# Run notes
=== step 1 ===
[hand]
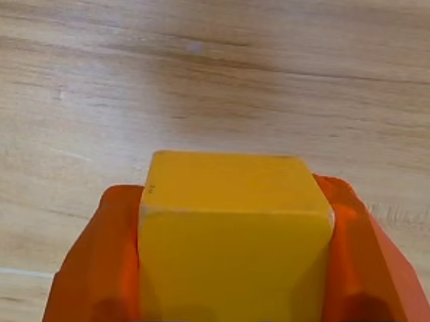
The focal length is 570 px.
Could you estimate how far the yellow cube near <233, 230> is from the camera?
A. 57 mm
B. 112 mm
B.
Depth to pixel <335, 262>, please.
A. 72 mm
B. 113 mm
B.
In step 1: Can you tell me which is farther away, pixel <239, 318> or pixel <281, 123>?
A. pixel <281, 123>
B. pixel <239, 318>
A.
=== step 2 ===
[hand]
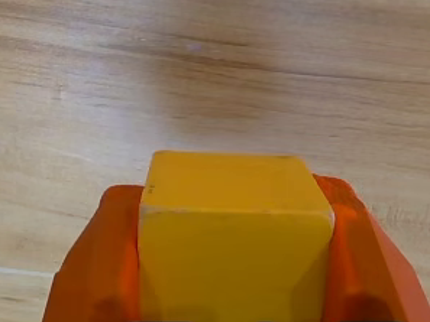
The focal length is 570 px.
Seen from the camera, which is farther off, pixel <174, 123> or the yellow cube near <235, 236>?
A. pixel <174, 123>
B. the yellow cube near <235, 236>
A.
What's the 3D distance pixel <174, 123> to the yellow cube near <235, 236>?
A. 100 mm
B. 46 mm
A.
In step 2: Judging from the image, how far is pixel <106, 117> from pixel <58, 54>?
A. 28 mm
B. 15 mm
A.
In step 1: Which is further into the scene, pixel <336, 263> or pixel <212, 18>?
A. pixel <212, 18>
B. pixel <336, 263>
A.
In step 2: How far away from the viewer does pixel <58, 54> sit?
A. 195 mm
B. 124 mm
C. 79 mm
A.
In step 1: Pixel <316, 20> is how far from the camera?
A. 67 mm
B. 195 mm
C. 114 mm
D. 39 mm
B.
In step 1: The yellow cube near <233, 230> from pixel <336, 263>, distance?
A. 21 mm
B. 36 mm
A.
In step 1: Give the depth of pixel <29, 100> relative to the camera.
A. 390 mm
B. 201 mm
B.
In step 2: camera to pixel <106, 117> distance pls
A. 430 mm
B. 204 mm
B.
